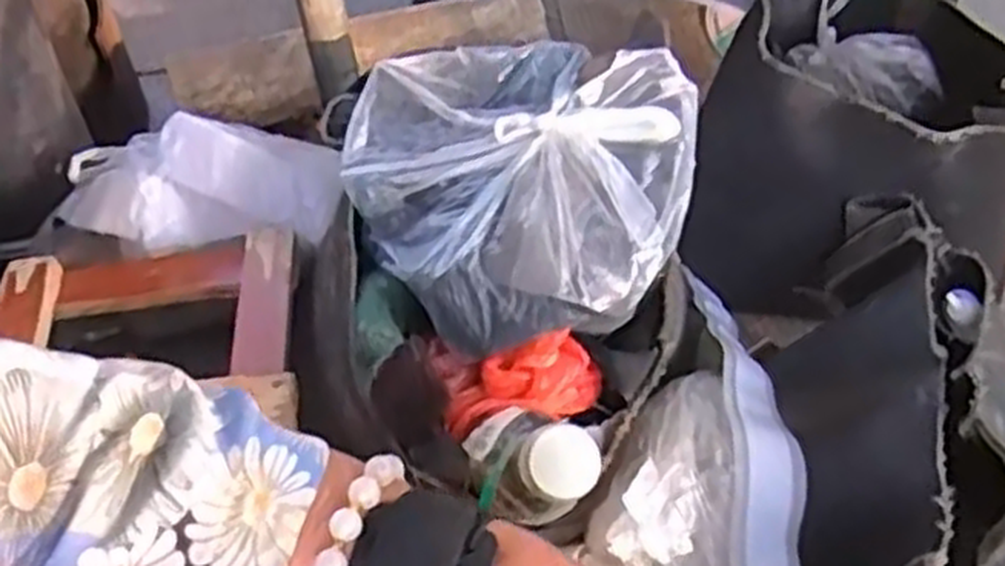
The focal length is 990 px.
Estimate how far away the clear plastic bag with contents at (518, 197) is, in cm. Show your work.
Edge pixels: (341, 179), (693, 179)
Physical size: about 23.1 cm
Size in the image = 693 - 341 = 352 px
Distance from the camera = focal length * physical size / size in the image = 990 * 23.1 / 352 = 65.0 cm
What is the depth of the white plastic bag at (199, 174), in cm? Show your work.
Edge pixels: (56, 209), (341, 189)
Physical size: about 22.3 cm
Size in the image = sqrt((341 - 56)^2 + (209 - 189)^2) = 286 px
Distance from the camera = focal length * physical size / size in the image = 990 * 22.3 / 286 = 77.2 cm
